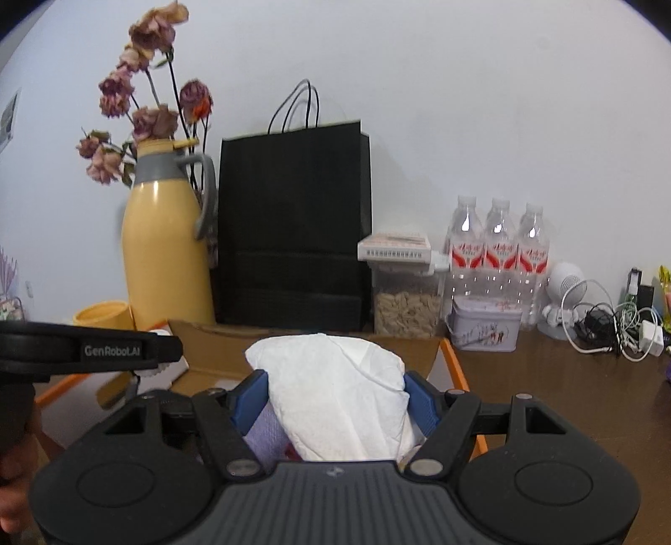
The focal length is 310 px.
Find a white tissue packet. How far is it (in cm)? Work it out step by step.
Location: (340, 394)
Edge pixels: (270, 398), (409, 395)
Size in the image = √((409 - 270)² + (398 - 395)²) = 139 px
Physical size ≈ 5.8 cm
Depth = focal length × physical size / size in the image = 310 × 5.8 / 139 = 12.9 cm
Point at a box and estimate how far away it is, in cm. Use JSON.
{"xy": [455, 365], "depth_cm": 24.4}
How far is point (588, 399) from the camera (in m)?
0.276
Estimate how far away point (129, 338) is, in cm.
12.0
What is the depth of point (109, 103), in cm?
38.5
